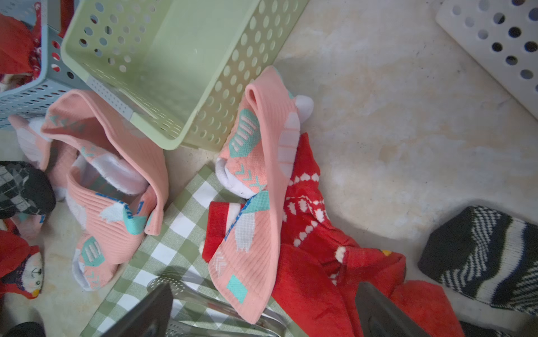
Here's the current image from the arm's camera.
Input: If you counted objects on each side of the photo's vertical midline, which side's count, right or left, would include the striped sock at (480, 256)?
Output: right
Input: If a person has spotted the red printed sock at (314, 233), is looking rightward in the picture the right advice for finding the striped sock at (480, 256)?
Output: yes
